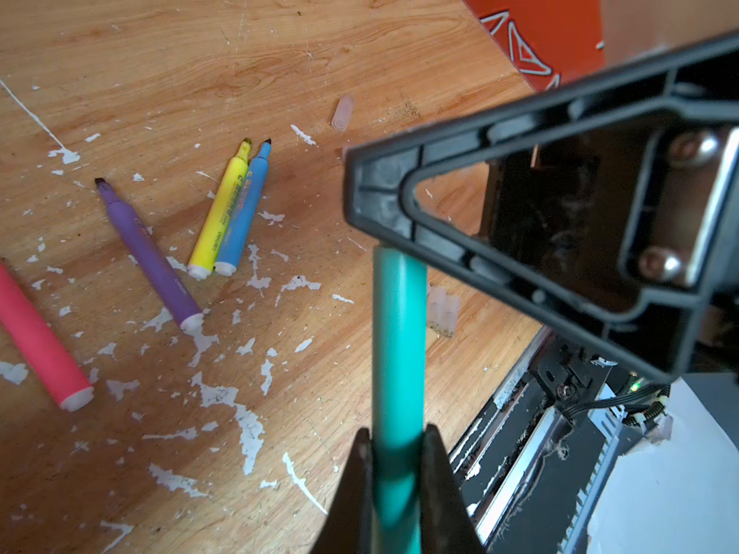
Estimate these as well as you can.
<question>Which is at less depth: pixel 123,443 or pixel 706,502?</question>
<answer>pixel 123,443</answer>
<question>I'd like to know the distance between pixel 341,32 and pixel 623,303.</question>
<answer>~16.6 in</answer>
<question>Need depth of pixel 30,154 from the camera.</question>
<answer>~9.2 in</answer>
